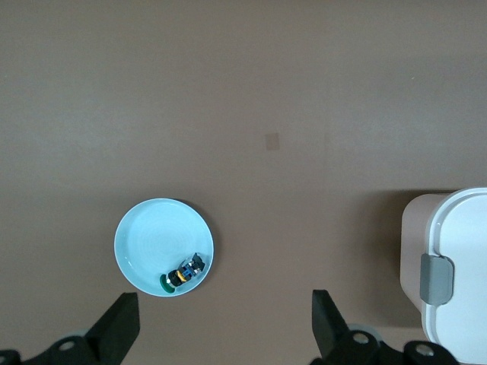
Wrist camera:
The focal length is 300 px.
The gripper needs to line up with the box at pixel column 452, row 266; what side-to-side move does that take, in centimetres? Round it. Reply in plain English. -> Centering the tool tip on the box at pixel column 452, row 266 calls for a sideways translation of 28 cm to the right.
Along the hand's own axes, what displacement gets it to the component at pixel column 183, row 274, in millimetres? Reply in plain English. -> The fingertips will meet the component at pixel column 183, row 274 after a gripper-frame move of 99 mm to the left, 124 mm down and 343 mm forward.
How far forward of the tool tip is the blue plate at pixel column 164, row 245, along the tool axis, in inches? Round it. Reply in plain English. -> Along where the gripper points, the separation between its tips and the blue plate at pixel column 164, row 245 is 15 in.
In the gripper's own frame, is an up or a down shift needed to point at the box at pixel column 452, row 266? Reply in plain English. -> In the gripper frame, the vertical direction toward the box at pixel column 452, row 266 is down.
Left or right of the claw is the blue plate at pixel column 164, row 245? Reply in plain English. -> Horizontally, the blue plate at pixel column 164, row 245 is offset from the gripper to the left.
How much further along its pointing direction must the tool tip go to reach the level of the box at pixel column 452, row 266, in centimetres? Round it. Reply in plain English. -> Depth-wise, along the approach, the box at pixel column 452, row 266 lies in front of the fingers by 21 cm.
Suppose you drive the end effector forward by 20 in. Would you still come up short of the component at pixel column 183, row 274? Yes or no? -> no
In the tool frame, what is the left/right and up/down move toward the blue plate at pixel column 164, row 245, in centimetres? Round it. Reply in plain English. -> The alignment correction needed for the blue plate at pixel column 164, row 245 in the gripper's frame is 14 cm to the left and 8 cm down.
